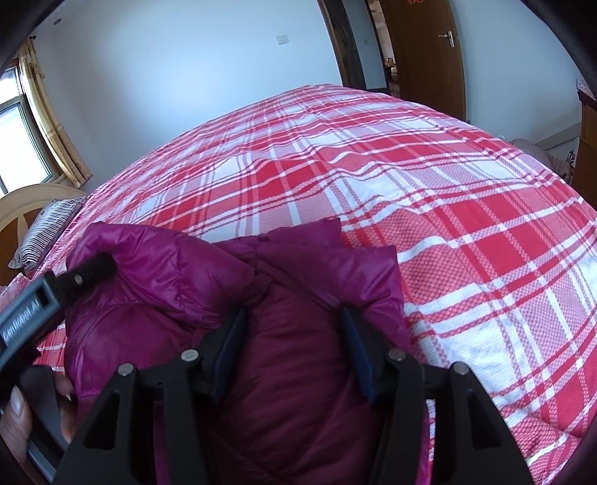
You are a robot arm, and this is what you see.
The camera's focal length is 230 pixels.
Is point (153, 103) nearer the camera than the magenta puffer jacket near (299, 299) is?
No.
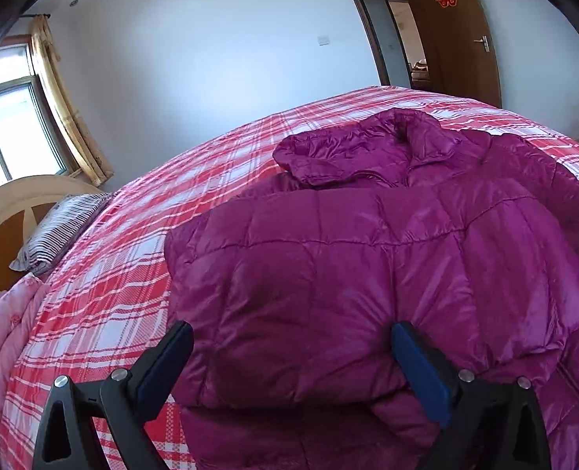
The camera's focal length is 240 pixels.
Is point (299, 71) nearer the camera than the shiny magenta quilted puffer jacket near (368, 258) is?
No.
